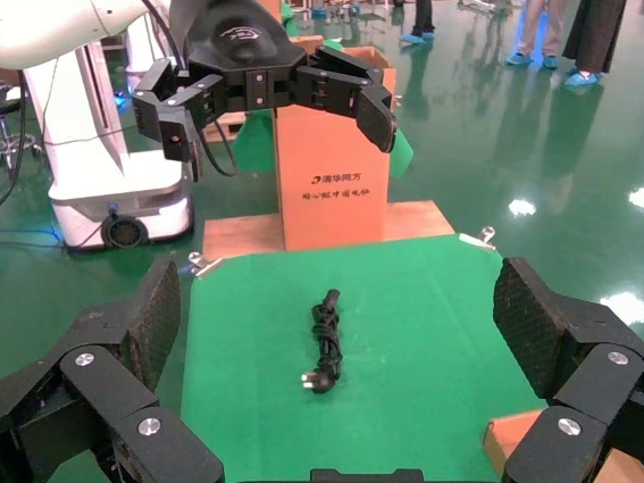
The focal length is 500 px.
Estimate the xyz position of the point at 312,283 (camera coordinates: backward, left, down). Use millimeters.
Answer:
(-907, 17, 77)

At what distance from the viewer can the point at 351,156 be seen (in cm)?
100.6

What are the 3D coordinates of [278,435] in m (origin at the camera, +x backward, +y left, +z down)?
(-0.638, 0.056, 0.253)

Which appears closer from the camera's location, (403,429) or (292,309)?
(403,429)

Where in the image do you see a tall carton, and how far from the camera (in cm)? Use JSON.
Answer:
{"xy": [333, 165], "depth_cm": 100.9}

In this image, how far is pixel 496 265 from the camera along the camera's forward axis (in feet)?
3.127

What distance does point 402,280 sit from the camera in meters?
0.914

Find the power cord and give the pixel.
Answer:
[323,342]

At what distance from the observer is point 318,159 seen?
997mm

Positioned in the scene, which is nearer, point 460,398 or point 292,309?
point 460,398

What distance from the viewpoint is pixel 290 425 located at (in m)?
0.652

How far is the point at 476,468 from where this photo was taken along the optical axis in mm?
597

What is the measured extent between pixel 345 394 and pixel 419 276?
0.311 meters

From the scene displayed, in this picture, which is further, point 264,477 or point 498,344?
point 498,344

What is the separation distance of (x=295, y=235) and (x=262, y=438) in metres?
0.525

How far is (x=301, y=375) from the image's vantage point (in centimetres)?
72.8

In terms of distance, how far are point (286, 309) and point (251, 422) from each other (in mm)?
230

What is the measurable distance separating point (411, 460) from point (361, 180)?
589 millimetres

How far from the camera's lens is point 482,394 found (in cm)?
69.3
